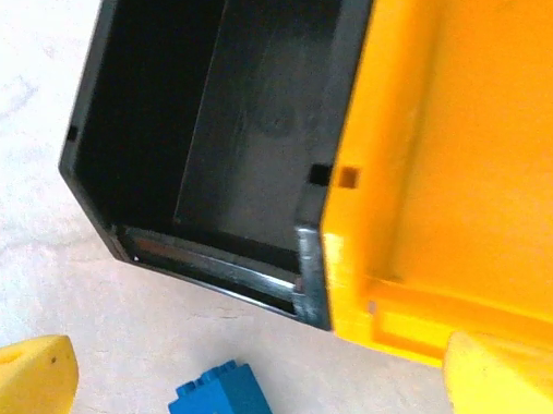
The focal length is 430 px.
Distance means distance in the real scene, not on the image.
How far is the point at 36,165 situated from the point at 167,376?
17.9 cm

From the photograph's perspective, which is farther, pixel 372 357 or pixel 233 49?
pixel 233 49

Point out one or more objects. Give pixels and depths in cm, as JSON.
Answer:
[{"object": "yellow bin", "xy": [496, 126], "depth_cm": 18.6}]

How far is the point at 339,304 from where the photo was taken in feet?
0.512

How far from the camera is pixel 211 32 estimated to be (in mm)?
242

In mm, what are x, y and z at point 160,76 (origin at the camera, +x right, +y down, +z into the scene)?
(-59, -67, 214)

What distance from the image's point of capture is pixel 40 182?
0.294 m

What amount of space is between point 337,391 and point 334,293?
75mm

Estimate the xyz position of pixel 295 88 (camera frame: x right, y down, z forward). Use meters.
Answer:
(0.010, -0.063, 0.226)

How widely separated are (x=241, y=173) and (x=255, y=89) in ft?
0.155

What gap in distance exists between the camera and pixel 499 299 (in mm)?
179

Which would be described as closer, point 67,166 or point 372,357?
point 67,166

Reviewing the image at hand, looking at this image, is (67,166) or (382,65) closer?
(382,65)

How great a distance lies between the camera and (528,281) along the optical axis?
17.5cm

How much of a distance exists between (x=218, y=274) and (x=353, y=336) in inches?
2.55

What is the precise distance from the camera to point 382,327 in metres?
0.162

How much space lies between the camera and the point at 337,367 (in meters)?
0.204

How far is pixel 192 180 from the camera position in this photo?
0.243m
